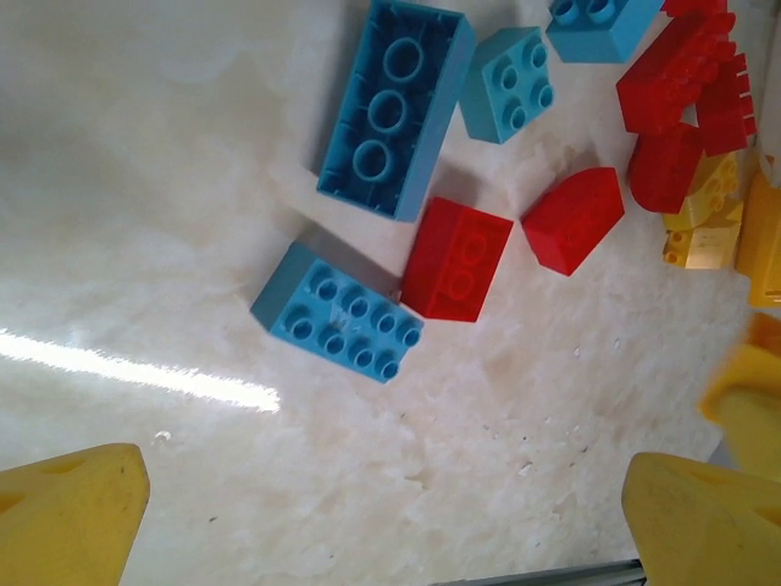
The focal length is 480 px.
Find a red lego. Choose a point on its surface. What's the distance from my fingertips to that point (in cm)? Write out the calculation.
Where the fingertips would meet: at (386, 472), depth ≈ 9.4 cm
Red lego: at (459, 243), depth ≈ 19.6 cm
Ahead = object depth - fingertip depth = 19.6 - 9.4 = 10.2 cm
Right of the fingertips ≈ 3.0 cm
Down from the fingertips ≈ -5.6 cm
Straight-line distance = √(ahead² + right² + down²) = √(10.2² + 3.0² + (-5.6)²) = 12.0 cm
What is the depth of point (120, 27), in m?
0.12
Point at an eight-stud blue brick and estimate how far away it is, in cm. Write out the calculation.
Position in the image: (310, 305)
Edges: (316, 353), (360, 284)
Span in the image = √((360 - 316)² + (353 - 284)²) = 82 px
Actual span ≈ 3.0 cm
Depth = focal length · actual span / span in the image = 480 · 3.0 / 82 = 17.6 cm
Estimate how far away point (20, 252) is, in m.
0.13
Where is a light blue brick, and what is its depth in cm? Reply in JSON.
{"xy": [590, 31], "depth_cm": 18.8}
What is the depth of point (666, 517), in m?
0.08
